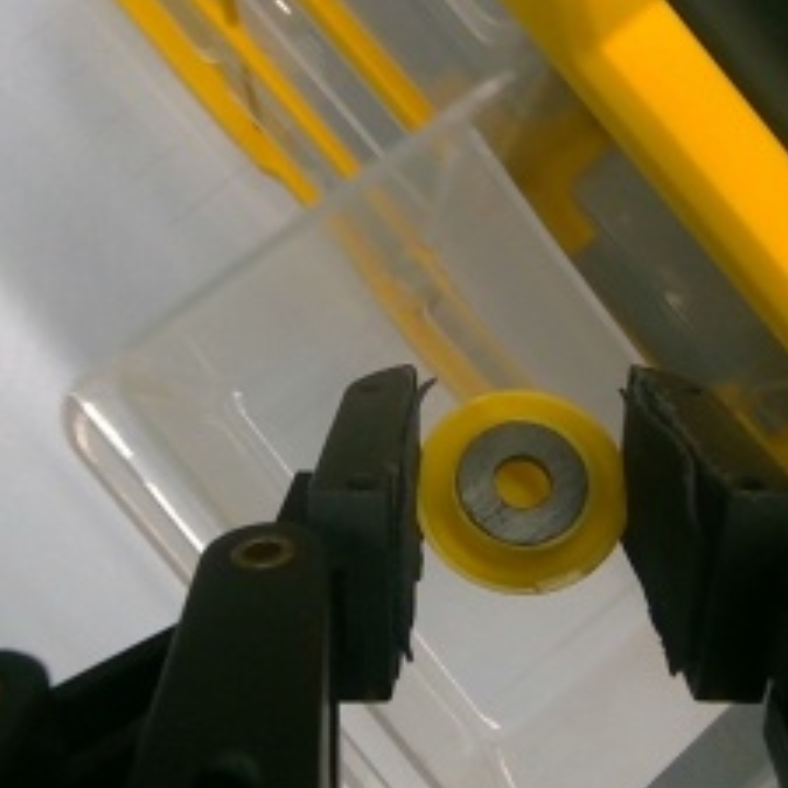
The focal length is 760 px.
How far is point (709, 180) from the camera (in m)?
0.113
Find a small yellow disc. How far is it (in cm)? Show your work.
Position in the image: (520, 499)
Endpoints: (521, 394), (521, 590)
Span in pixels = 590 − 394 = 196 px
Physical span ≈ 2.2 cm
Distance = focal length × physical span / span in pixels = 760 × 2.2 / 196 = 8.5 cm
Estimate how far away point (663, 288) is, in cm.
21.1
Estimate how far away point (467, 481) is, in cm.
8.8
